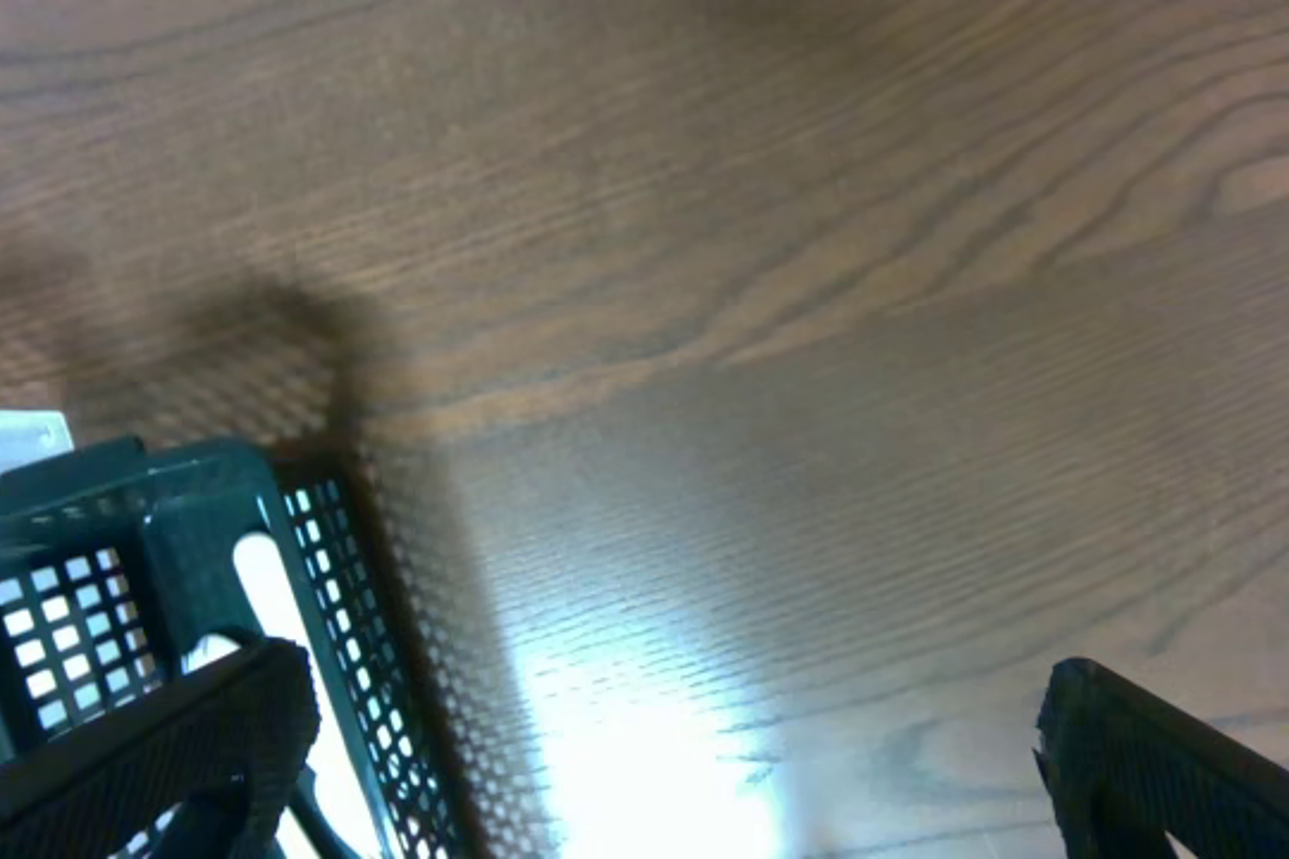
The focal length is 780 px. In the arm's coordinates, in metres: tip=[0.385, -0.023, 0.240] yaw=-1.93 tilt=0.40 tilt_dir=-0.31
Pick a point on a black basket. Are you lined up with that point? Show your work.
Black basket: at (91, 585)
Going straight down, the gripper lands at: (685, 485)
Error right in the picture ≈ -0.246 m
Error up in the picture ≈ -0.041 m
Picture right, in the arm's axes = (cos(yaw), sin(yaw)) = (cos(-1.93), sin(-1.93)) = (-0.352, -0.936)
Picture up, in the arm's axes = (-sin(yaw), cos(yaw)) = (0.936, -0.352)
Move = error right × picture right + error up × picture up = -0.246 × (-0.352, -0.936) + (-0.041) × (0.936, -0.352) = (0.048, 0.245) m
Goal = tip + move = (0.385, -0.023) + (0.048, 0.245) = (0.433, 0.222) m
Length of the move = √(0.048² + 0.245²) = 0.250 m
Lined up (within 0.02 m)? 0.250 ≥ 0.02, so no
